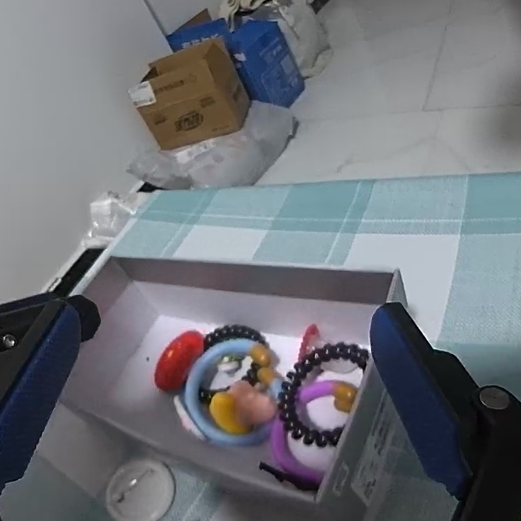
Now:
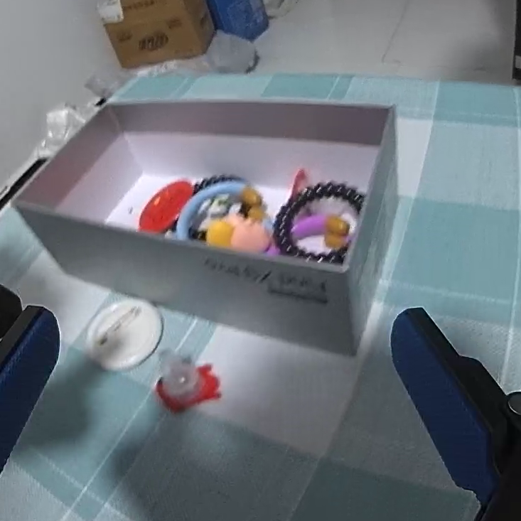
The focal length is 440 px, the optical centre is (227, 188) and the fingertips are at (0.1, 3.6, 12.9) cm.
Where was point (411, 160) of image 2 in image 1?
[434, 291]
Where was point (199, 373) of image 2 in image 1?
out of view
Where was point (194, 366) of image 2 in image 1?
out of view
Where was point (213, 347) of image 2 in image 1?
[220, 516]
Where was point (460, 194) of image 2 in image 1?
[487, 333]
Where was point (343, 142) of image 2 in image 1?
[350, 302]
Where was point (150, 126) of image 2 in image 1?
[156, 277]
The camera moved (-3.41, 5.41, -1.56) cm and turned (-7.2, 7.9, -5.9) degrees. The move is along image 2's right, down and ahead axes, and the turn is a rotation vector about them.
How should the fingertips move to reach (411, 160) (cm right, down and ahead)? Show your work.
Match in image 1: (434, 291)
Lens distortion: too large to triangulate
Depth ≈ 24.8 cm
Right of the camera ≈ 11.1 cm
Down from the camera ≈ -1.7 cm
From the fingertips = (right, down, depth) − fingertips = (11.1, -1.7, 24.8) − (0.1, 3.6, 12.9) = (11.0, -5.3, 11.9) cm
Would closing now pinch that exact spot? no
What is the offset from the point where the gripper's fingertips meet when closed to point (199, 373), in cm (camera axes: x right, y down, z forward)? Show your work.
Match in image 1: out of view, so can't triangulate
Depth ≈ 17.3 cm
Right of the camera ≈ -1.2 cm
Down from the camera ≈ 7.8 cm
From the fingertips = (right, down, depth) − fingertips = (-1.2, 7.8, 17.3) − (0.1, 3.6, 12.9) = (-1.3, 4.2, 4.4) cm
Would closing now pinch that exact spot? no
